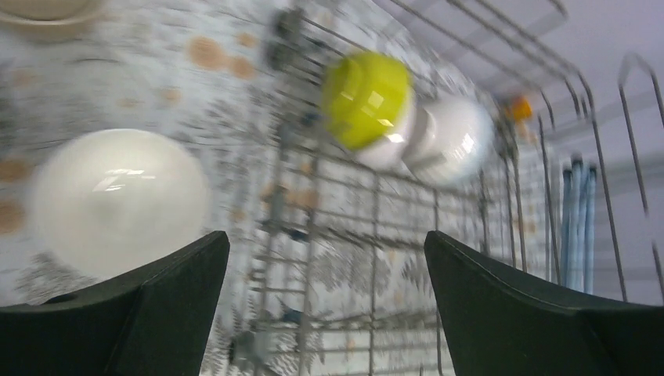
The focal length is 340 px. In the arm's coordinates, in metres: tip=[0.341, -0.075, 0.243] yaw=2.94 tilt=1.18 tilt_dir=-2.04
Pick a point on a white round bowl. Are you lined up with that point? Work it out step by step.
White round bowl: pixel (379, 156)
Where the gripper would land if lowered vertically: (209, 254)
Offset right in the picture ≈ 0.151 m
Offset up in the picture ≈ 0.106 m
Picture right, in the arm's axes = (cos(yaw), sin(yaw)) = (cos(2.94), sin(2.94)) = (-0.980, 0.200)
Picture up, in the arm's axes = (-sin(yaw), cos(yaw)) = (-0.200, -0.980)
Move = offset right × picture right + offset up × picture up = 0.151 × (-0.980, 0.200) + 0.106 × (-0.200, -0.980) = (-0.169, -0.074) m
Target = tip + move = (0.341, -0.075) + (-0.169, -0.074) = (0.172, -0.149) m
Distance to move = √((-0.169)² + (-0.074)²) = 0.184 m
Lined up (within 0.02 m)? 0.184 ≥ 0.02, so no
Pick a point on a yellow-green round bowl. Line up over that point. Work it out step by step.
Yellow-green round bowl: pixel (367, 81)
Where the gripper would land if lowered vertically: (209, 254)
Offset right in the picture ≈ 0.106 m
Offset up in the picture ≈ 0.161 m
Picture right, in the arm's axes = (cos(yaw), sin(yaw)) = (cos(2.94), sin(2.94)) = (-0.980, 0.200)
Picture up, in the arm's axes = (-sin(yaw), cos(yaw)) = (-0.200, -0.980)
Move = offset right × picture right + offset up × picture up = 0.106 × (-0.980, 0.200) + 0.161 × (-0.200, -0.980) = (-0.136, -0.137) m
Target = tip + move = (0.341, -0.075) + (-0.136, -0.137) = (0.205, -0.212) m
Distance to move = √((-0.136)² + (-0.137)²) = 0.193 m
Lined up before the move (within 0.02 m)? 0.193 ≥ 0.02, so no
